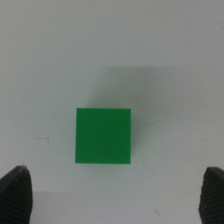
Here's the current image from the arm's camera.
Robot, how far are your fingertips from the small matte green cube @ (103, 144)?
1) 12.8 cm 2) 24.8 cm

1

